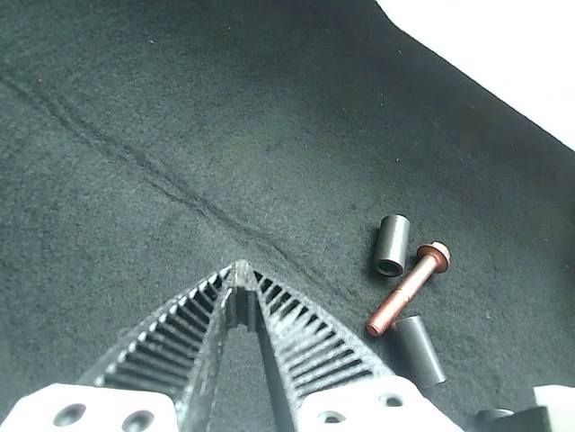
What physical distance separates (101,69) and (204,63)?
0.063m

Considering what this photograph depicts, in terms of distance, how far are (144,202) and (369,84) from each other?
0.206 meters

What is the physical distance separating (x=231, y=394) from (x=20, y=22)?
221 mm

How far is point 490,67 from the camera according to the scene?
1.345 feet

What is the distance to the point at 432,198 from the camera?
283mm

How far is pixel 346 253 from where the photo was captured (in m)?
0.230

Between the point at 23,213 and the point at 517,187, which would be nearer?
the point at 23,213

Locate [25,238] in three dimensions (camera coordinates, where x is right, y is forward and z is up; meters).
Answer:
(-0.104, 0.169, -0.012)

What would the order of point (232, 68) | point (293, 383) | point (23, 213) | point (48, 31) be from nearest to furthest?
point (293, 383)
point (23, 213)
point (48, 31)
point (232, 68)

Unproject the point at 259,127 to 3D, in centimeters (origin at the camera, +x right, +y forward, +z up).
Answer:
(-1.2, 25.2, 5.1)

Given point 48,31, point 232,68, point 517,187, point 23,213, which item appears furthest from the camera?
point 517,187

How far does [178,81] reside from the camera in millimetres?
244

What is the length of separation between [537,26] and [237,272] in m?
0.403

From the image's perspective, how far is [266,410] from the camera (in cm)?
17.2

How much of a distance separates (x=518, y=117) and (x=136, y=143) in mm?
354

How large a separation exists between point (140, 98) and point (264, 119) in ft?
0.243

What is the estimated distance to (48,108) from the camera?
0.663ft

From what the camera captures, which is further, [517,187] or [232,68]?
[517,187]

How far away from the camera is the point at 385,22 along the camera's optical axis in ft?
1.230

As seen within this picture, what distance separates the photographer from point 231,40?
0.281 meters

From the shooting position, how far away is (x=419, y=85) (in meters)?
0.347

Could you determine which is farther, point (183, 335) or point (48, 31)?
point (48, 31)

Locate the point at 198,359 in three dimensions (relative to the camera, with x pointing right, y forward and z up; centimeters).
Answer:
(-1.8, 8.9, -3.2)
